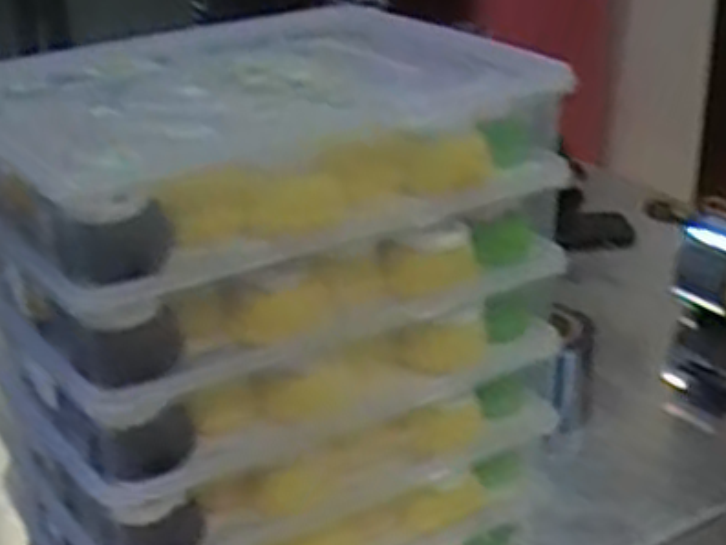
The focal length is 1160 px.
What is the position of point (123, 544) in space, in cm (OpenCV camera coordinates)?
(-14.7, 16.7, 70.2)

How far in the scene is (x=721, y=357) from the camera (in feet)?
4.225

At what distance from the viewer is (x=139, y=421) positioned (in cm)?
66.9

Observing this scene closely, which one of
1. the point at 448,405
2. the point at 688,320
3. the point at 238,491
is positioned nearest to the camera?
the point at 238,491

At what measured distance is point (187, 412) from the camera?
69.6cm

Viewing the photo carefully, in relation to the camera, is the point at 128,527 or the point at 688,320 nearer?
the point at 128,527

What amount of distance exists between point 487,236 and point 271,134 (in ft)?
0.601

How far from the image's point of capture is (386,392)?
0.791m

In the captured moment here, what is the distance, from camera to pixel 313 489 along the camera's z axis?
782 millimetres

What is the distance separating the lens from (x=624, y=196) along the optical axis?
170.8cm

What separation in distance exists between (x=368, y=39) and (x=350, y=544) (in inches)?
16.00

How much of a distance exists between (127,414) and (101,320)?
60 millimetres

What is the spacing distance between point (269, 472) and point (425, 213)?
19.8cm

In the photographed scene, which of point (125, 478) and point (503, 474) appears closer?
point (125, 478)

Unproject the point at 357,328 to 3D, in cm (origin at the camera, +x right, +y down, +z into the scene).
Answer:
(-0.4, 3.7, 75.9)

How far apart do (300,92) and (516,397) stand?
27.6 centimetres

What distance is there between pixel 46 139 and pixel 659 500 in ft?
2.133

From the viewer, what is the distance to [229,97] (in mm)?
783

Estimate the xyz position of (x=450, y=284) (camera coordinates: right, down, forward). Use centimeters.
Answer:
(5.9, 0.8, 78.9)

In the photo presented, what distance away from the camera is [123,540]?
702mm

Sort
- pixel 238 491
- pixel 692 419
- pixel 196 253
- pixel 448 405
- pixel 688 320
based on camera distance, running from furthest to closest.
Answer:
pixel 688 320 > pixel 692 419 > pixel 448 405 > pixel 238 491 > pixel 196 253

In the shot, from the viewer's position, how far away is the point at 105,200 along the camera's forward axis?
0.630 meters

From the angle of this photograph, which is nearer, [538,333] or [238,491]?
[238,491]
